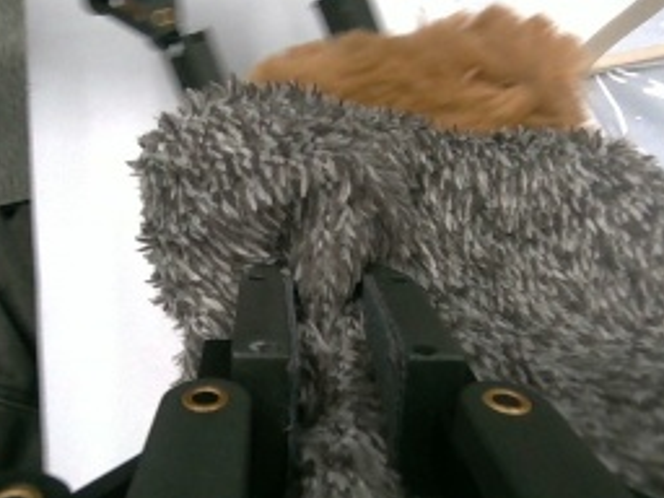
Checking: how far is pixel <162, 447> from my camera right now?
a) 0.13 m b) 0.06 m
b

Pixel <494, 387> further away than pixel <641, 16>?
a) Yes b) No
b

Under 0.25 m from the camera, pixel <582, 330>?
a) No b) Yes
b

